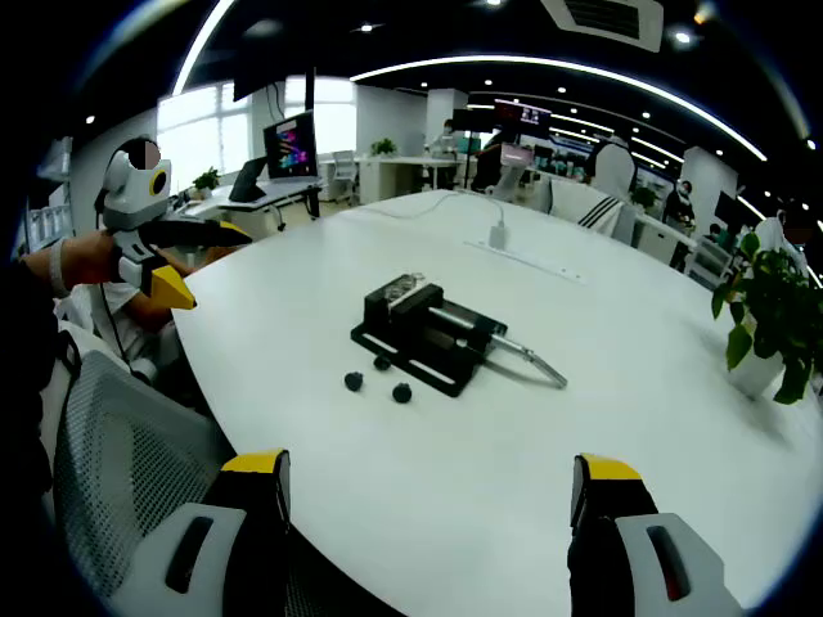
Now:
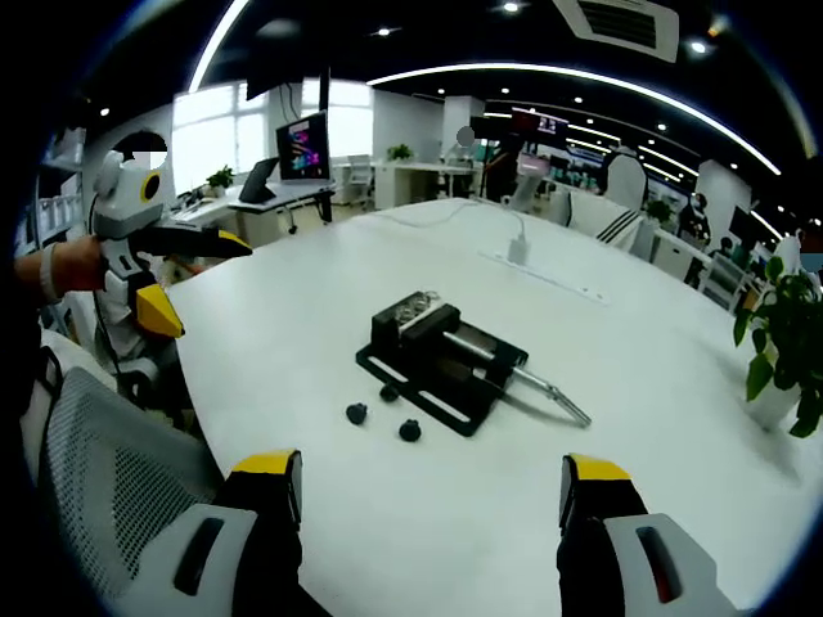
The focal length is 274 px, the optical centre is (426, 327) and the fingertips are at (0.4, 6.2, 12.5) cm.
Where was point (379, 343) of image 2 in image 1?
[372, 320]
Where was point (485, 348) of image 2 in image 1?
[466, 320]
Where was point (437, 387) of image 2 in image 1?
[425, 356]
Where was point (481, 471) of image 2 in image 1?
[467, 428]
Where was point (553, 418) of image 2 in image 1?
[531, 380]
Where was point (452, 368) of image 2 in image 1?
[437, 338]
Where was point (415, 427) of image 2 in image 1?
[407, 389]
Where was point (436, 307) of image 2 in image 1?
[421, 286]
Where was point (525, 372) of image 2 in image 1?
[502, 338]
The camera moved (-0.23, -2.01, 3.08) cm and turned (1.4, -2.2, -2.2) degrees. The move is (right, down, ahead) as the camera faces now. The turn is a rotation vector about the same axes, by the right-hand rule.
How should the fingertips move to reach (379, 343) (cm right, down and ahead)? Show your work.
Same point in image 1: (372, 320)
Lens distortion: small
Without the rotation = (372, 320) rotated by (-1.4, 2.2, 2.2) degrees = (383, 325)
Parallax in y = 325 - 343 = -18 px
Pixels from centre = 325 - 327 = -2 px
Depth = (focal length × move down - pixels from centre × move ahead) / parallax = (274 × (-2.01) - (-2) × 3.08) / (-18) = (-550.74 - (-6.16)) / (-18) = -544.58 / (-18) = 30.3 cm
Right of the camera = (x - centre x) × depth / focal length = (379 - 426) × 30.3 / 274 = -5.2 cm
Down from the camera = (y - centre y) × depth / focal length = (343 - 327) × 30.3 / 274 = 1.8 cm
Offset = (right, down, depth) - fingertips = (-5.2, 1.8, 30.3) - (0.4, 6.2, 12.5) = (-5.6, -4.4, 17.8) cm
Would the fingertips close on that exact spot? no
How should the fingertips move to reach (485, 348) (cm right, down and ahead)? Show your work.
Same point in image 1: (466, 320)
Lens distortion: small
Without the rotation = (466, 320) rotated by (-1.4, 2.2, 2.2) degrees = (477, 328)
Parallax in y = 328 - 348 = -20 px
Pixels from centre = 328 - 327 = 1 px
Depth = (focal length × move down - pixels from centre × move ahead) / parallax = (274 × (-2.01) - 1 × 3.08) / (-20) = (-550.74 - 3.08) / (-20) = -553.82 / (-20) = 27.7 cm
Right of the camera ≈ 6.1 cm
Down from the camera ≈ 2.2 cm
Offset = (right, down, depth) - fingertips = (6.1, 2.2, 27.7) - (0.4, 6.2, 12.5) = (5.7, -4.0, 15.2) cm
Would the fingertips close on that exact spot? no
